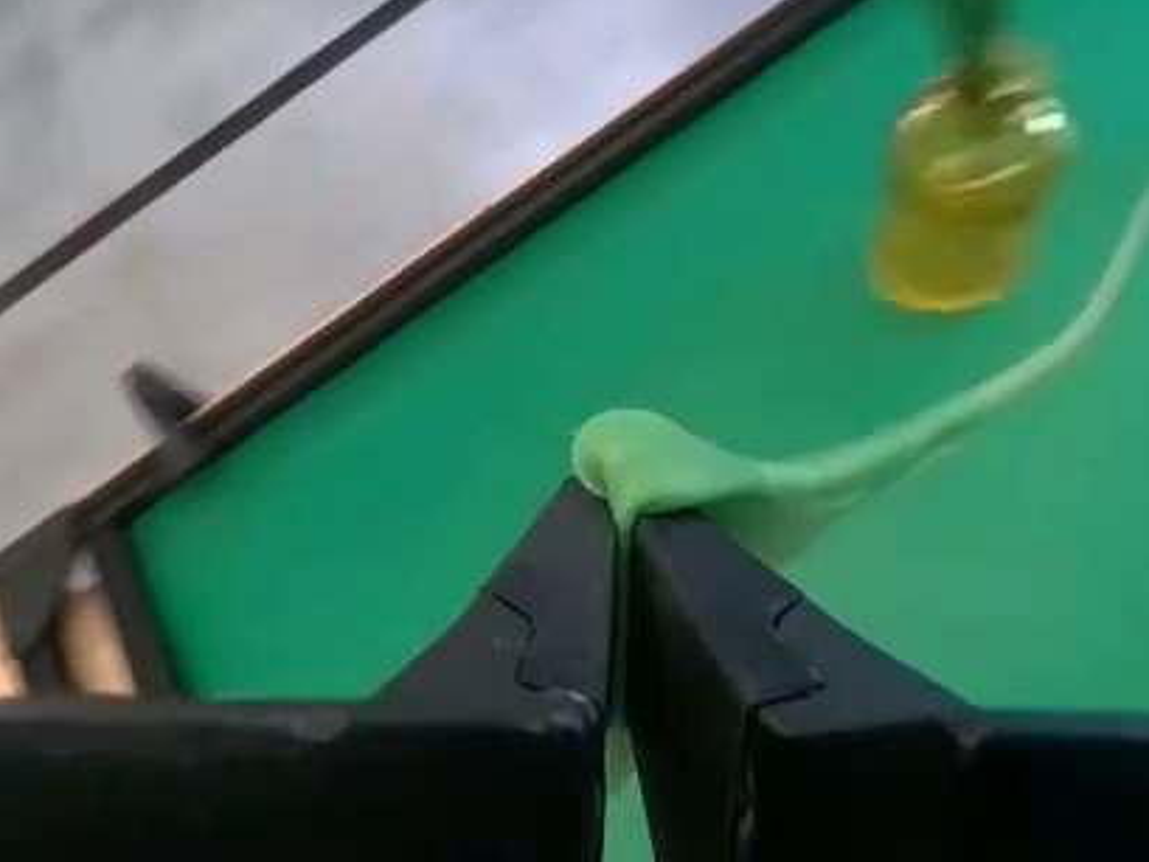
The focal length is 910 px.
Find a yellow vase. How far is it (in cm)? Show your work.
Position in the image: (981, 150)
Edge pixels: (892, 154), (1038, 214)
Size in pixels = sqrt((1038 - 892)**2 + (214 - 154)**2) = 158 px
True size ~ 6.2 cm
Depth = focal length * true size / size in pixels = 910 * 6.2 / 158 = 35.7 cm
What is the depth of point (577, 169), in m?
0.494
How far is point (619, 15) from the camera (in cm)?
157.4
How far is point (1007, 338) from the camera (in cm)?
40.7
